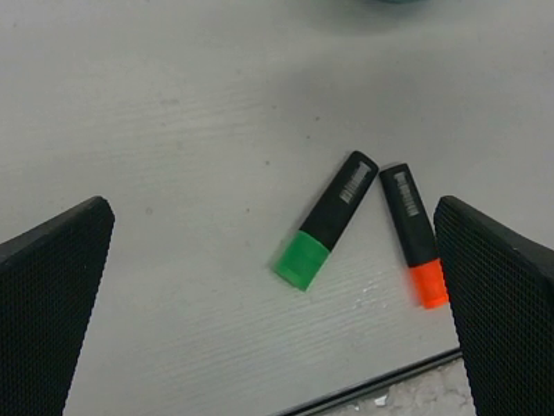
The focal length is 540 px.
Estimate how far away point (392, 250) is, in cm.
39.6
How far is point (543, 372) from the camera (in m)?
0.088
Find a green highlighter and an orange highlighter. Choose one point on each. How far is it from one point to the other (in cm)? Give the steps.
Green highlighter: at (326, 219), depth ~ 36.9 cm
Orange highlighter: at (414, 253), depth ~ 38.7 cm
Difference in the image plane ~ 7.0 cm
Depth difference = 38.7 - 36.9 = 1.8 cm
Straight-line distance = sqrt(difference in the image plane**2 + depth difference**2) = sqrt(7.0**2 + 1.8**2) = 7.2 cm
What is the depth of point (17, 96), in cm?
33.4
